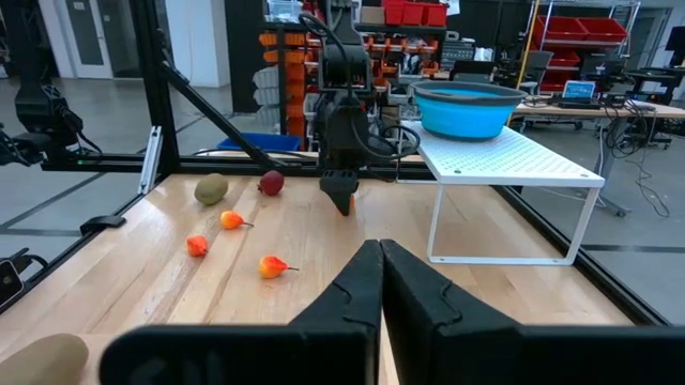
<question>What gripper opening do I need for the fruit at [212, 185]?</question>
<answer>4.8 cm.</answer>
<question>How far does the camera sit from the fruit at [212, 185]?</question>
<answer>63.6 cm.</answer>
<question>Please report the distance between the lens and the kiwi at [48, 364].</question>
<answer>28.2 cm.</answer>
